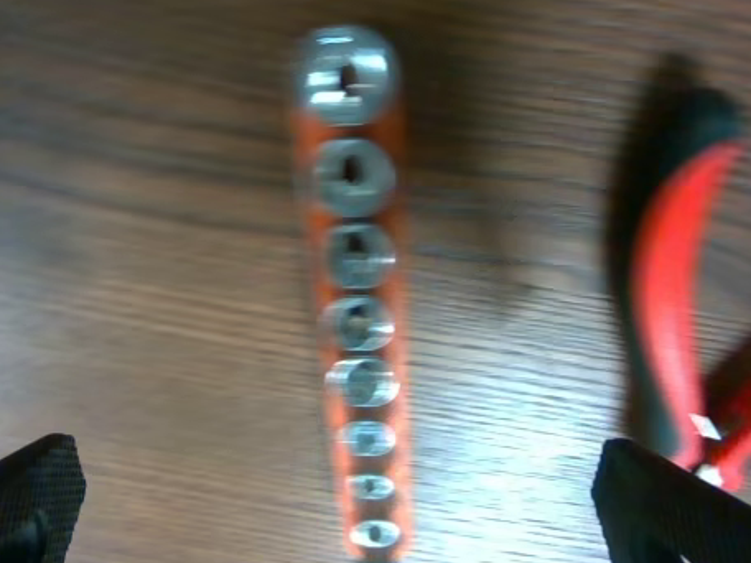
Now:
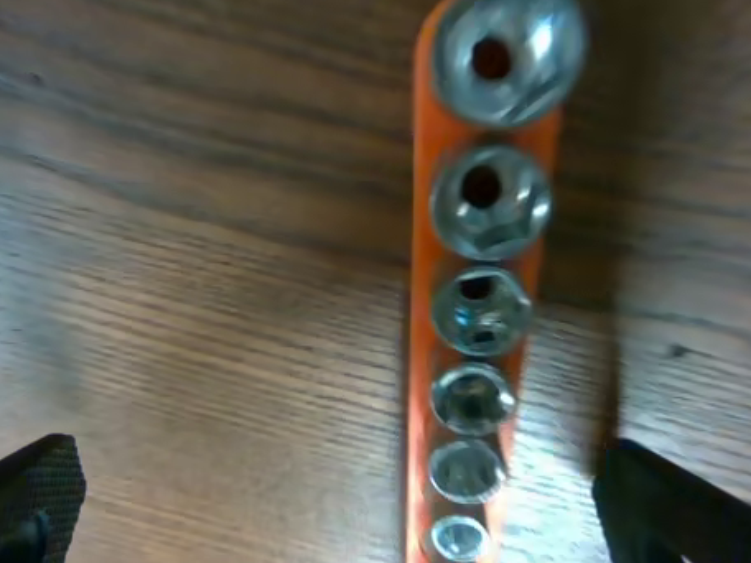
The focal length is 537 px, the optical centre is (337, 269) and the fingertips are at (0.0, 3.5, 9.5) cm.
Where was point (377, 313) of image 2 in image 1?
[295, 278]
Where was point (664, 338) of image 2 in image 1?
[513, 279]
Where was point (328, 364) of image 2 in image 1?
[263, 324]
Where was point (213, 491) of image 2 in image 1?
[182, 445]
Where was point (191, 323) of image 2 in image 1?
[152, 300]
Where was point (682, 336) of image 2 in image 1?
[526, 276]
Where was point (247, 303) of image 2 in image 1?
[195, 280]
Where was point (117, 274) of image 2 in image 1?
[93, 265]
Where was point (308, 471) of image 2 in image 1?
[257, 418]
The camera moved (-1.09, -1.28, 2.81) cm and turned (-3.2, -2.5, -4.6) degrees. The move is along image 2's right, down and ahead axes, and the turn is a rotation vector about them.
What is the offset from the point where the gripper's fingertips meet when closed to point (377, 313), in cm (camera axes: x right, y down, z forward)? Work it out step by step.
Same point in image 1: (295, 278)
Lens distortion: small
Without the rotation = (295, 278) rotated by (3.2, 2.5, 4.6) degrees = (319, 246)
Disparity in y = 246 − 313 = -67 px
Pixels from centre = 246 − 269 = -23 px
Depth = (focal length × move down − pixels from centre × move ahead) / disparity = (537 × (-1.28) − (-23) × 2.81) / (-67) = (-687.36 − (-64.63)) / (-67) = -622.73 / (-67) = 9.3 cm
Right of the camera = (x − centre x) × depth / focal length = (377 − 337) × 9.3 / 537 = 0.7 cm
Down from the camera = (y − centre y) × depth / focal length = (313 − 269) × 9.3 / 537 = 0.8 cm
From the fingertips = (right, down, depth) − fingertips = (0.7, 0.8, 9.3) − (0.0, 3.5, 9.5) = (0.7, -2.7, -0.2) cm
Between the fingers? no
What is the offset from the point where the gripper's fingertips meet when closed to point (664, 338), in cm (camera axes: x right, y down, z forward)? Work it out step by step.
Same point in image 1: (513, 279)
Lens distortion: small
Without the rotation = (513, 279) rotated by (3.2, 2.5, 4.6) degrees = (539, 264)
Disparity in x = 539 − 664 = -125 px
Pixels from centre = 539 − 337 = 202 px
Depth = (focal length × move right − pixels from centre × move ahead) / disparity = (537 × (-1.09) − 202 × 2.81) / (-125) = (-585.33 − 567.62) / (-125) = -1152.95 / (-125) = 9.2 cm
Right of the camera = (x − centre x) × depth / focal length = (664 − 337) × 9.2 / 537 = 5.6 cm
Down from the camera = (y − centre y) × depth / focal length = (338 − 269) × 9.2 / 537 = 1.2 cm
From the fingertips = (right, down, depth) − fingertips = (5.6, 1.2, 9.2) − (0.0, 3.5, 9.5) = (5.6, -2.3, -0.3) cm
Between the fingers? no
